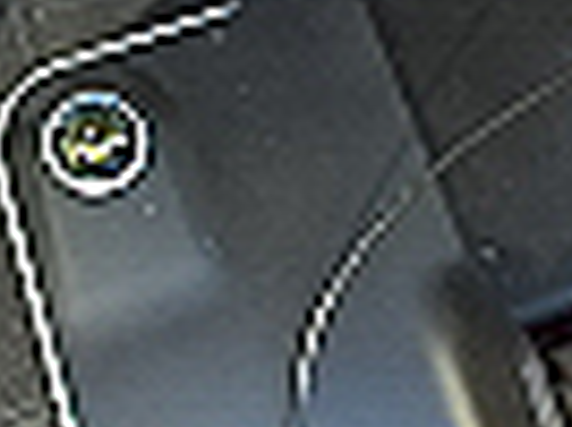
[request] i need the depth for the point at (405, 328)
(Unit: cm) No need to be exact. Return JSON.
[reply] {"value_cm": 41}
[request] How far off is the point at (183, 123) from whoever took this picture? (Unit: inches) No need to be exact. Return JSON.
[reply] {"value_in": 17}
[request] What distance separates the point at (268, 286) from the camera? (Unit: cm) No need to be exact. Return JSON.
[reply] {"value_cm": 41}
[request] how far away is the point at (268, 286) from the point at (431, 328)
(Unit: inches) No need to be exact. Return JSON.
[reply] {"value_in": 4}
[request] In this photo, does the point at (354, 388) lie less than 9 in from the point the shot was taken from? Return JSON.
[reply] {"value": false}
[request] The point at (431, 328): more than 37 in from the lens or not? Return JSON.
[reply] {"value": false}
